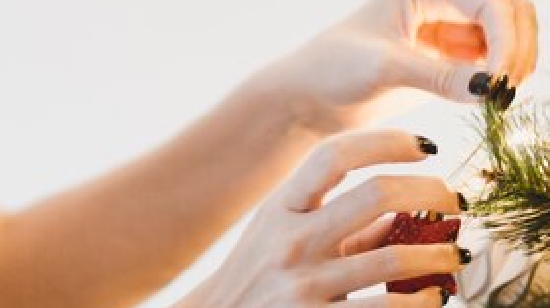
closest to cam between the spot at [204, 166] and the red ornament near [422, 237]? Should be the red ornament near [422, 237].
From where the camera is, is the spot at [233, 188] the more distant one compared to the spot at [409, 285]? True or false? True.
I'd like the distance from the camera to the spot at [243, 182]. Looks like 1.59 meters.
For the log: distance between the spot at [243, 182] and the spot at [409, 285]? Roughly 0.39 meters in a straight line.
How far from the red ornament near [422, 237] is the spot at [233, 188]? Approximately 0.38 meters.
